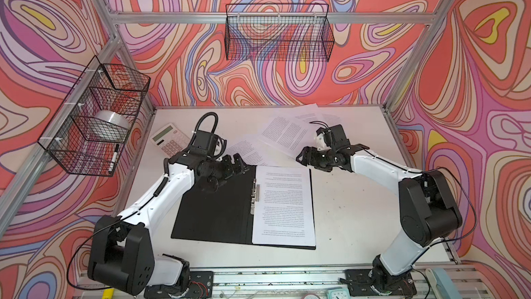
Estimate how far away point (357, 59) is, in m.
1.087
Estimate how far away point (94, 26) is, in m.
0.853
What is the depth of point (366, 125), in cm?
117.6
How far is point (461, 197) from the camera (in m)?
0.831
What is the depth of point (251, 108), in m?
1.261
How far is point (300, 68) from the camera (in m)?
1.127
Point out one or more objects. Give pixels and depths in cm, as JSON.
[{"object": "white tape roll", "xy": [118, 119], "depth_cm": 75.1}, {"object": "metal folder clip mechanism", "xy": [256, 195], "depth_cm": 92.1}]
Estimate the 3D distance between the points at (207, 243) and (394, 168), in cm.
62.1
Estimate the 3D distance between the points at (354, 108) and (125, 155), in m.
1.092
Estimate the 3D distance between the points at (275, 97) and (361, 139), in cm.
45.1
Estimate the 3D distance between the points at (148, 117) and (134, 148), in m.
0.195
